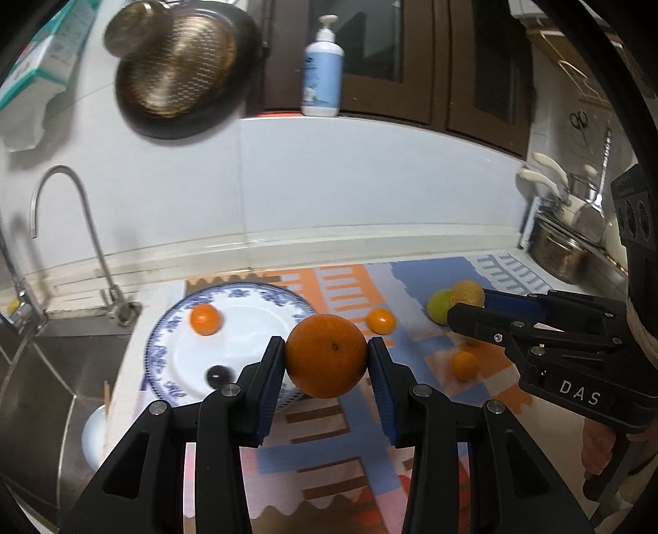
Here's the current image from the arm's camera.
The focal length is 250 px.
**Someone ordered these by distance from the lens, farthest first: the large orange near 326,355, then the dark fruit near 216,374. Is that correct or wrong?**
wrong

**Once the image is turned upside down by a half-turn rotation, is the dark fruit near 216,374 on the right or left of the large orange near 326,355?**
right

**To carry something from the dark fruit near 216,374 over to the large orange near 326,355, which direction in the camera image does the arm travel, right or left?**
right

**Flicking between left and right images of a stereo camera here, which would appear to jump more: the dark fruit near 216,374 or the large orange near 326,355?**
the large orange

